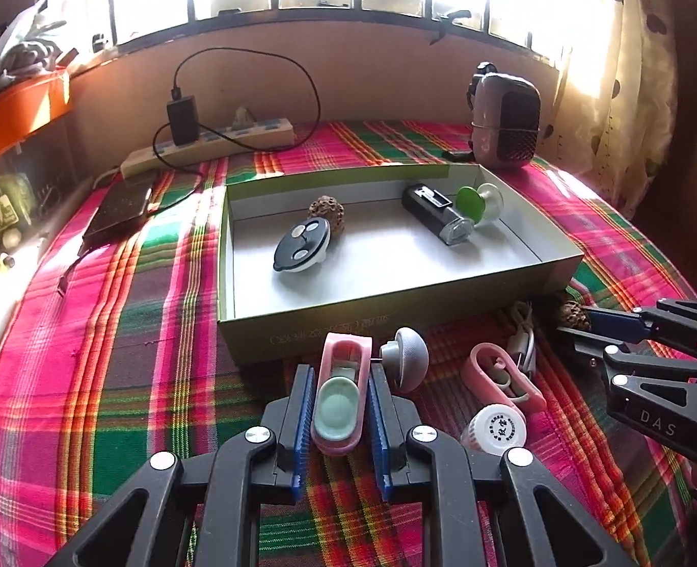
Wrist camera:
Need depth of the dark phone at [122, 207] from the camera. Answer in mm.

Roughly 261 millimeters.

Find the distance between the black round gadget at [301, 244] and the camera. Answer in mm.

About 198 millimeters from the camera.

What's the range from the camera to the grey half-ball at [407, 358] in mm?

Depth: 113 millimeters.

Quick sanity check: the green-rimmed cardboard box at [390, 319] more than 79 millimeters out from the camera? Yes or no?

yes

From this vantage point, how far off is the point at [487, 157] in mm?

355 millimeters.

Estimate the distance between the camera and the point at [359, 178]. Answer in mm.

The point at [359, 178] sits about 256 millimeters away.

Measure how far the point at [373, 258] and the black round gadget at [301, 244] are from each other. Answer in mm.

52 millimeters or so.

